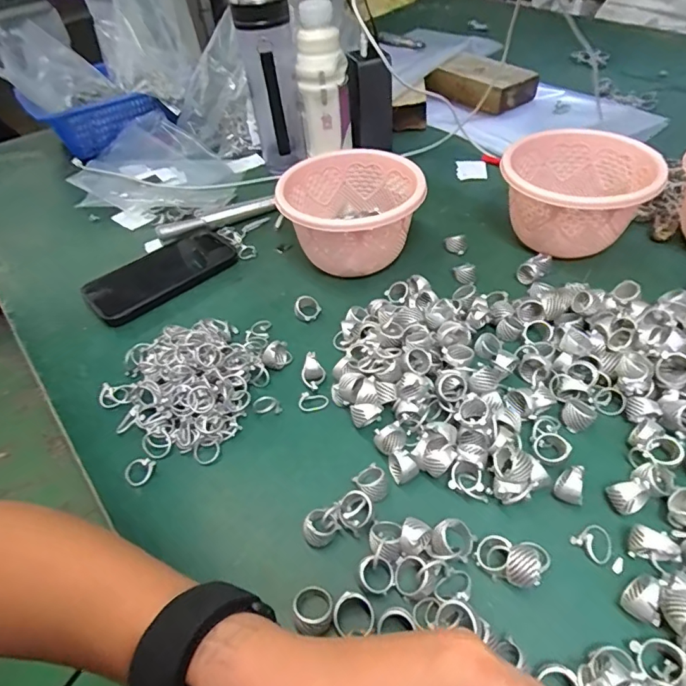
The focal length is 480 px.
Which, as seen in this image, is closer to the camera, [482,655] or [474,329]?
[482,655]

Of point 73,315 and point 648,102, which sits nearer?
point 73,315

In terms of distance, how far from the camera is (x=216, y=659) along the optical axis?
0.160 metres

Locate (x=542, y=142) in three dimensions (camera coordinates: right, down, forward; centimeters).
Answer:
(21.8, -22.0, 52.7)

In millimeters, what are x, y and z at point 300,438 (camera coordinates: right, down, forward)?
(-34, 76, 383)

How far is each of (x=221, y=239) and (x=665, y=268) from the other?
49.5cm

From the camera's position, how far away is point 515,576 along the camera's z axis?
0.286 metres

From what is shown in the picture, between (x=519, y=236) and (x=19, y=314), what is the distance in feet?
1.789

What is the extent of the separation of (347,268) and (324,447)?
210 mm

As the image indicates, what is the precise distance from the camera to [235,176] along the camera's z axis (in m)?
0.717

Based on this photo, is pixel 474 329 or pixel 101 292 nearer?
pixel 474 329

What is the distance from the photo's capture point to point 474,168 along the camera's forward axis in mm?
667

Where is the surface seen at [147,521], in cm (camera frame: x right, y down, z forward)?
(-14.1, 12.9, 34.7)

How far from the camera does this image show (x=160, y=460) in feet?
1.228

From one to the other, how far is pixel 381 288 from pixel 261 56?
340mm

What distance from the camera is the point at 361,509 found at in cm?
32.2

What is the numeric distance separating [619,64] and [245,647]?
1059 mm

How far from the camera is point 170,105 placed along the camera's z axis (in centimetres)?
75.5

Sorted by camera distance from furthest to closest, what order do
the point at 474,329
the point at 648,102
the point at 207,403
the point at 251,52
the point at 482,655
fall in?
the point at 648,102, the point at 251,52, the point at 474,329, the point at 207,403, the point at 482,655

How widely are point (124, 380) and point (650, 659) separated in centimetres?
42.5

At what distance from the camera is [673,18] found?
145.3cm

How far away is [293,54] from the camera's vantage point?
61.7cm

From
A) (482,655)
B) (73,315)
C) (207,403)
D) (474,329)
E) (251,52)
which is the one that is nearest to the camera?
(482,655)
